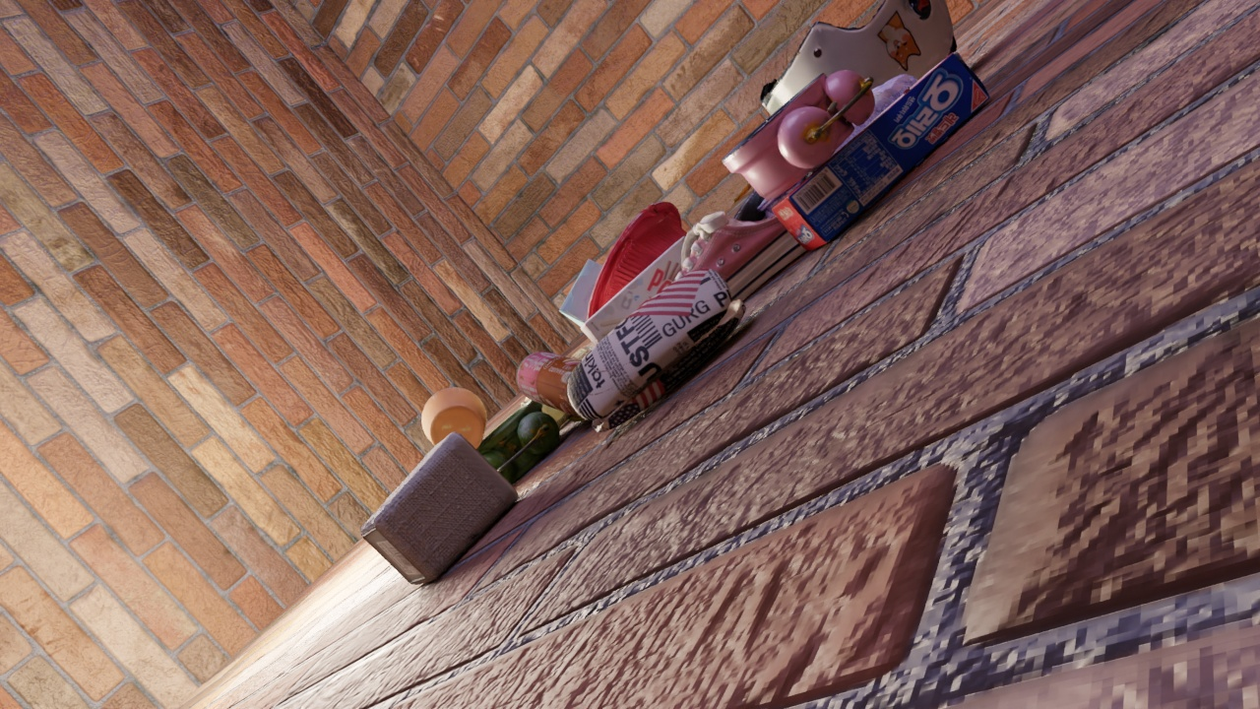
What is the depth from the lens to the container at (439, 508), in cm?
85.5
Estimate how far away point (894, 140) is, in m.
0.784
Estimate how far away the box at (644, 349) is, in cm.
74.7
